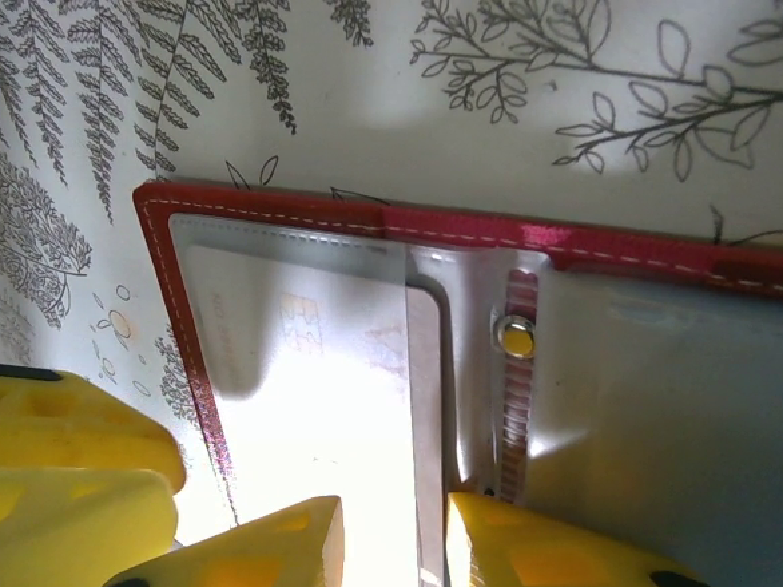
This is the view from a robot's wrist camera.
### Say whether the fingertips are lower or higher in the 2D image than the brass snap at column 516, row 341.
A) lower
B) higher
A

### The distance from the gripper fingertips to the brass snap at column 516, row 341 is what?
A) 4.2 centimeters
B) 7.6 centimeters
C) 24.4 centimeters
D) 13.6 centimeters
A

